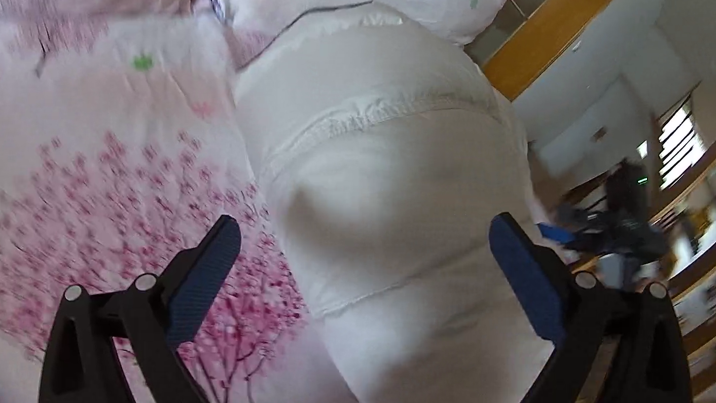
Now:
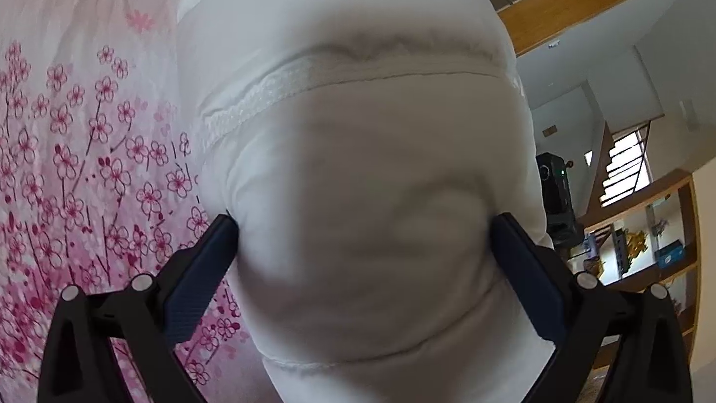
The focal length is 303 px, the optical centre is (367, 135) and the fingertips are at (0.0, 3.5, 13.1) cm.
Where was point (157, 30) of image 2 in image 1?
[216, 115]
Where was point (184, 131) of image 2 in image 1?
[248, 182]
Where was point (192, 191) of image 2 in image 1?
[259, 221]
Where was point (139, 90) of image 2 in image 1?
[212, 158]
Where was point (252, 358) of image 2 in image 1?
[310, 341]
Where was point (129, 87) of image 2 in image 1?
[204, 156]
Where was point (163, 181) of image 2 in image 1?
[238, 216]
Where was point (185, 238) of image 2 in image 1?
[256, 254]
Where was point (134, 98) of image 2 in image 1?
[209, 163]
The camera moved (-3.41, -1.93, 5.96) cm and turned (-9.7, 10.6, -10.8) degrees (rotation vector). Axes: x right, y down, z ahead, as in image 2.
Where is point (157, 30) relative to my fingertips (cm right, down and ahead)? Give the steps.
Same point in image 1: (216, 115)
Lens distortion: too large to triangulate
Depth by eye: about 15.2 cm
Right of the camera: about -13.6 cm
Down from the camera: about -6.8 cm
From the fingertips = (right, down, depth) - fingertips = (-13.6, -6.8, 15.2) - (0.0, 3.5, 13.1) = (-13.6, -10.3, 2.1) cm
Is that point where the fingertips would close? no
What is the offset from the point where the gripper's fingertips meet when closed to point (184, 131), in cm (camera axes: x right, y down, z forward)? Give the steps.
Same point in image 1: (248, 182)
Lens distortion: too large to triangulate
Depth by eye: about 14.9 cm
Right of the camera: about -10.3 cm
Down from the camera: about -0.2 cm
From the fingertips = (right, down, depth) - fingertips = (-10.3, -0.2, 14.9) - (0.0, 3.5, 13.1) = (-10.3, -3.7, 1.8) cm
Is that point where the fingertips would close? no
